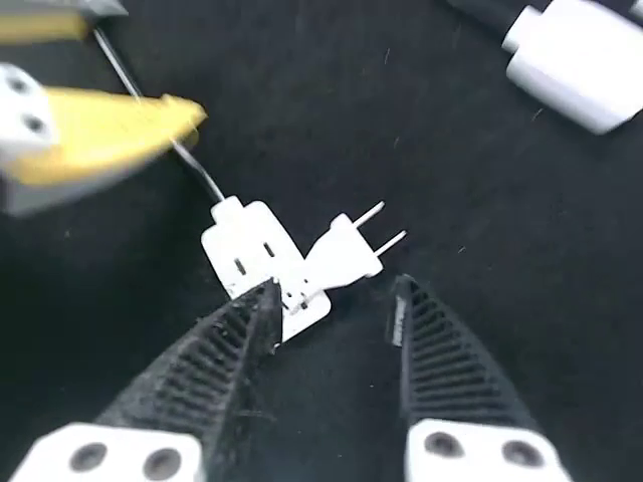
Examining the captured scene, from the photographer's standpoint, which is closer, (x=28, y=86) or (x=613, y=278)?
(x=28, y=86)

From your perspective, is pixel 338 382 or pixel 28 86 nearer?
pixel 28 86

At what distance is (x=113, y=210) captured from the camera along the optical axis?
0.18m

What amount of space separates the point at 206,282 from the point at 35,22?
103mm

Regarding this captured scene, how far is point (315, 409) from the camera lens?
7.18 inches

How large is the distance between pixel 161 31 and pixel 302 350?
14.3 cm

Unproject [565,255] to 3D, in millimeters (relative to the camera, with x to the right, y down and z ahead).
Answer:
(102, 9, 189)

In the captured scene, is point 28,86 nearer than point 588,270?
Yes

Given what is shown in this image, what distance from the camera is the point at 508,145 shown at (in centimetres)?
19.1

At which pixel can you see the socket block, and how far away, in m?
[247,260], 0.170 m

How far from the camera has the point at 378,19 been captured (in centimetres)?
19.2

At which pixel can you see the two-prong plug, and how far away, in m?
(347, 253), 0.170 m

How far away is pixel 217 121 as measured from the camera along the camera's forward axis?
188 mm

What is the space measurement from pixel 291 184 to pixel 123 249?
7.3 cm

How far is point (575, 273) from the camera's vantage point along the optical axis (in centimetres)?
18.9

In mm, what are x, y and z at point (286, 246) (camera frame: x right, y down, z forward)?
(-11, 4, 171)

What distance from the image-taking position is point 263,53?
7.47 inches

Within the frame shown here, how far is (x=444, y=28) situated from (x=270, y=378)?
6.35 inches

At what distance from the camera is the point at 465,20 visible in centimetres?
19.3
